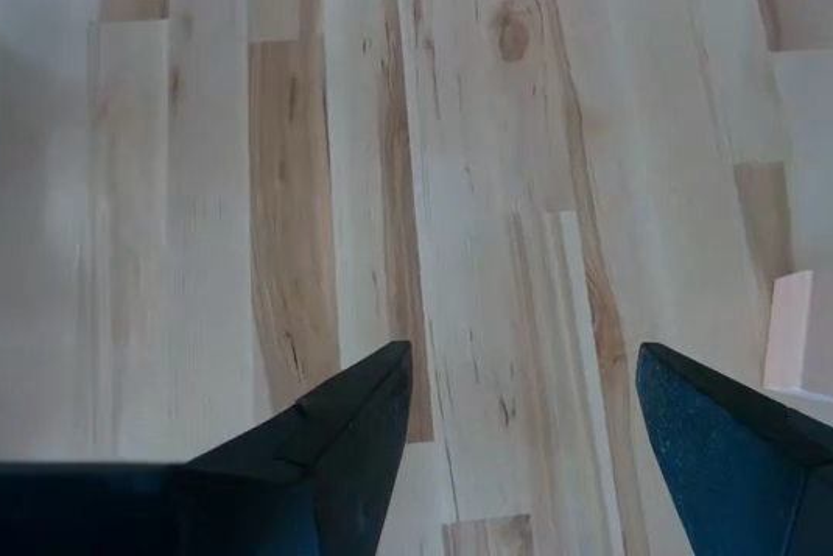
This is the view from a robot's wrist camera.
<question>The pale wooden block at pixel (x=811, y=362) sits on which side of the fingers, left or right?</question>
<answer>right</answer>
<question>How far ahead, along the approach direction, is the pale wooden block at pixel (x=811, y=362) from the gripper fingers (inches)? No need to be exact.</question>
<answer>4</answer>
